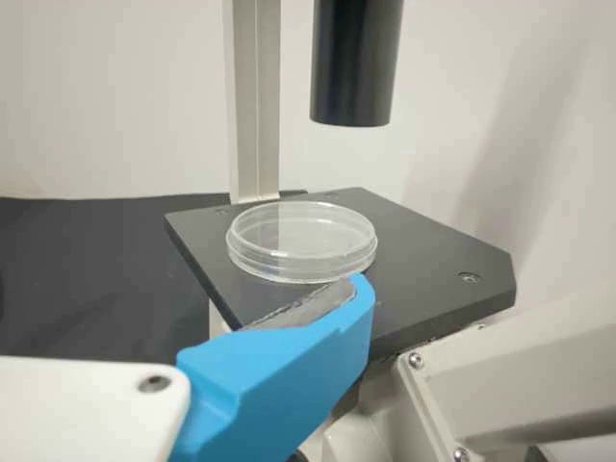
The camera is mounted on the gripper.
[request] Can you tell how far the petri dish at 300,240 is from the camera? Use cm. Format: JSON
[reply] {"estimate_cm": 25.4}
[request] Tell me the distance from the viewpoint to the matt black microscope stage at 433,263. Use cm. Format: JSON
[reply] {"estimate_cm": 24.3}
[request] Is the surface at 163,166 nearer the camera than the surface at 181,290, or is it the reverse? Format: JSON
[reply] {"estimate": "surface at 181,290"}
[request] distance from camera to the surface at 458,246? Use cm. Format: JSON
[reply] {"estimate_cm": 26.5}
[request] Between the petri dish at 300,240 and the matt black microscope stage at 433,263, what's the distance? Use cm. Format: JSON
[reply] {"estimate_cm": 7.9}
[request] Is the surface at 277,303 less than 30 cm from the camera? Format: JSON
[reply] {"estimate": true}
